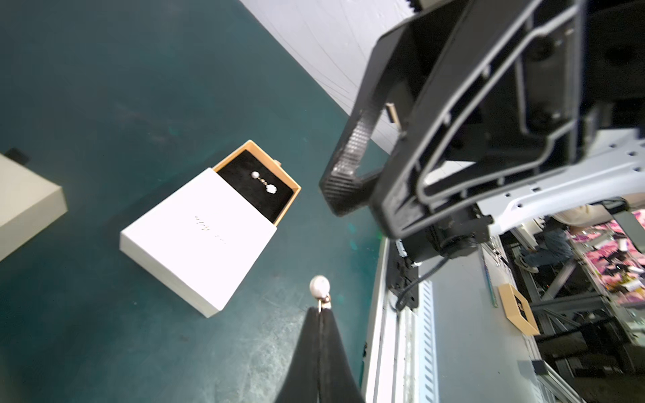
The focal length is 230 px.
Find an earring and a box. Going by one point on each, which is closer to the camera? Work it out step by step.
Earring: pixel (272, 189), depth ~ 27.8 cm
Box: pixel (198, 241), depth ~ 18.6 cm
Comparison: 18.6 < 27.8
Answer: box
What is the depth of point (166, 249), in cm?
17.0
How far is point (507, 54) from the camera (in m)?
0.070
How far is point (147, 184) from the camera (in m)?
0.216
